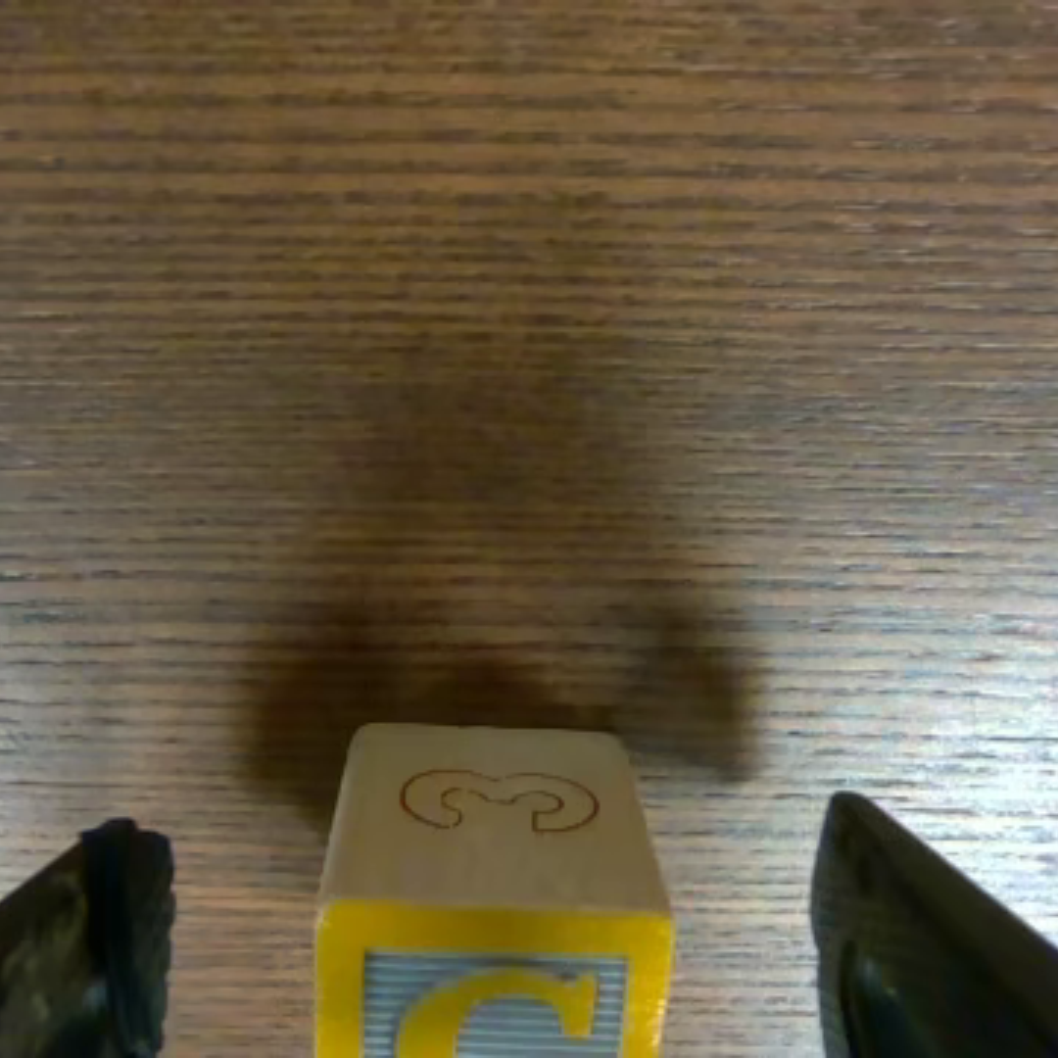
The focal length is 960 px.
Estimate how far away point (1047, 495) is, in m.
0.097
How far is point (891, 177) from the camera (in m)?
0.089
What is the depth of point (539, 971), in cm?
7.9
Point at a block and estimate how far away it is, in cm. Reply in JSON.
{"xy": [495, 921], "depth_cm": 7.8}
